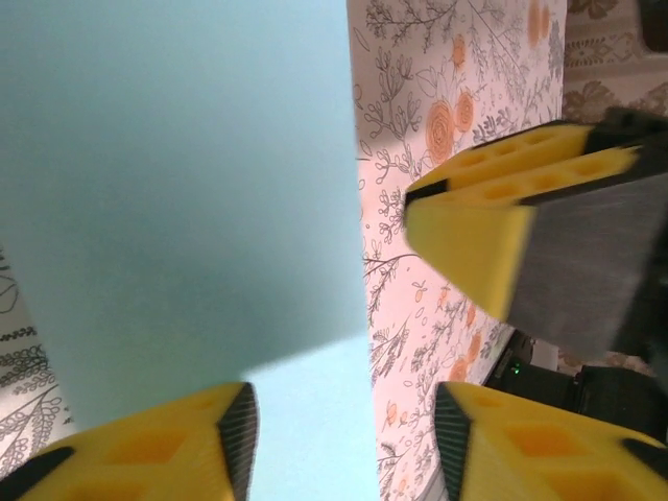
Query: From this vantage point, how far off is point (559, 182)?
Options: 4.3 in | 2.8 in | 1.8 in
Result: 4.3 in
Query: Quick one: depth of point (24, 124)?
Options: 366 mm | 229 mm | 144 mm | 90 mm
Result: 90 mm
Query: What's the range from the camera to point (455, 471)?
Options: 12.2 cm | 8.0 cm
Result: 8.0 cm
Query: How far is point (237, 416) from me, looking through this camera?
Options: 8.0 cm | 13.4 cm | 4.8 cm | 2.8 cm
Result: 8.0 cm
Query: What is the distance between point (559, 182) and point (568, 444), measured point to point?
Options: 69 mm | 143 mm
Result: 69 mm
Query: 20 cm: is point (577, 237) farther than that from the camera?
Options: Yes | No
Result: No
